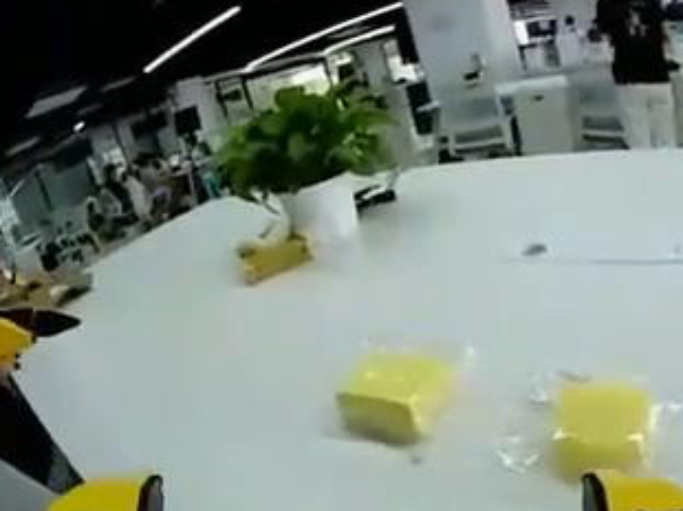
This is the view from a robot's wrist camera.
Q: If the yellow silicone block at <395, 395> were packed so it is in the same image column as the potted plant, would that mean pushing it right?
A: No.
Q: If a pointer landed on the potted plant when it was meant for the yellow silicone block at <395, 395>, which direction would correct it, right or left?
A: Right.
Q: A gripper starting at the camera moves straight at a fixed speed. Which of the potted plant or the yellow silicone block at <395, 395> takes more time to reach?
A: The potted plant.
Q: If a flash went off at the camera, which object would its light reach first, the potted plant or the yellow silicone block at <395, 395>?
A: The yellow silicone block.
